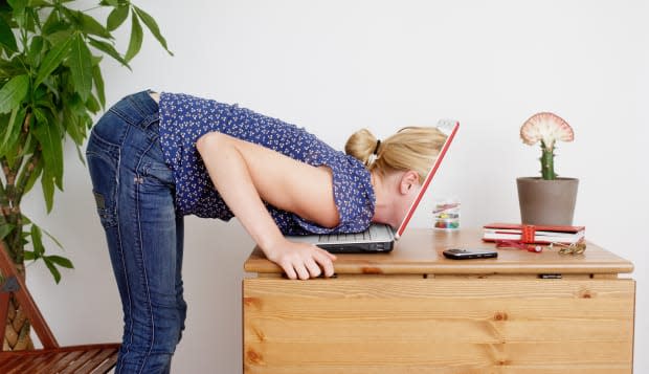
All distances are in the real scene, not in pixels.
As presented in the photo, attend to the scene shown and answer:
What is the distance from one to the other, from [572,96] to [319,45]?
84 cm

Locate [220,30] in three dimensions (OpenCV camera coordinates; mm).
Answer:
(-346, -519, 2275)

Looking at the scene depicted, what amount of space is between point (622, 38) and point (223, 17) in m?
1.30

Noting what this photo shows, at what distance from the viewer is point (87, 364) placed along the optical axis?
158 centimetres

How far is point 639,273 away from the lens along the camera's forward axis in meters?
2.29

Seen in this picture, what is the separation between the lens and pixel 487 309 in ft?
4.46

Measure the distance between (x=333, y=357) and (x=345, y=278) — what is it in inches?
6.3

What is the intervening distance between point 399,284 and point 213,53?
1.24 meters

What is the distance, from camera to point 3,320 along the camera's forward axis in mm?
1706

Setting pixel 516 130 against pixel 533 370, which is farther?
pixel 516 130

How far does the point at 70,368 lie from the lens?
1562 millimetres

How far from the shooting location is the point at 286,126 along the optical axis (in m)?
1.55

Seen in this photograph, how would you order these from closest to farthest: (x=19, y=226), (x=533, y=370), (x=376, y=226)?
(x=533, y=370) < (x=376, y=226) < (x=19, y=226)

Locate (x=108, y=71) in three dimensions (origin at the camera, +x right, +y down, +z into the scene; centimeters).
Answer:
(-74, -39, 234)

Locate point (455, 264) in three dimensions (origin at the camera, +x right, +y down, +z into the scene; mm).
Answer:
(265, 156, 1378)

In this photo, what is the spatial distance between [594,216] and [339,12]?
1.08m

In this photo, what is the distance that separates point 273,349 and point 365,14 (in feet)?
4.17

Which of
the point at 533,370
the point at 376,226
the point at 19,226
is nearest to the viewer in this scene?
the point at 533,370

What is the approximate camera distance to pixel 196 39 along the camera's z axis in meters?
2.28

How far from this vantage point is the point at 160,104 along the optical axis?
1.47 meters

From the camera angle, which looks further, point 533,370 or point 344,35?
point 344,35

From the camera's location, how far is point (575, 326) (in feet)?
4.47

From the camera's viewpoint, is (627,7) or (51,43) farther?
(627,7)
